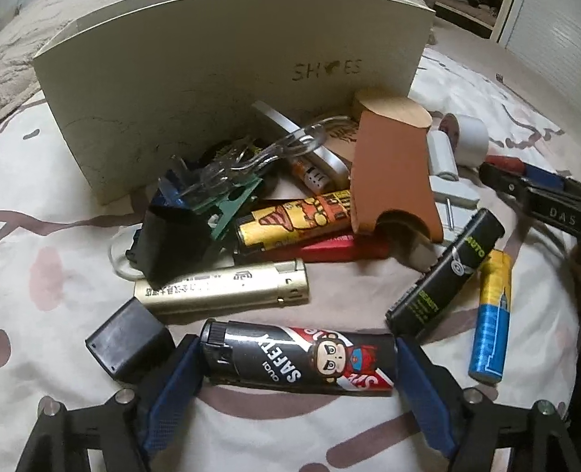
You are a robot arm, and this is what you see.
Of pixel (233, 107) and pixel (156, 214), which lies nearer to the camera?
pixel (156, 214)

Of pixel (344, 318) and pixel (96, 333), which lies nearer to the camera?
pixel (96, 333)

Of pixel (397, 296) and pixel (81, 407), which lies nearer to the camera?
pixel (81, 407)

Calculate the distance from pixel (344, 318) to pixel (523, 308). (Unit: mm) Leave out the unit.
113

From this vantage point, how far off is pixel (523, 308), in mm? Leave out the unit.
120

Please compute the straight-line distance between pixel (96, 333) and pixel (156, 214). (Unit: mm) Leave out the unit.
54

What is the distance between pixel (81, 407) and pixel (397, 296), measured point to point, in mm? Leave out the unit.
156

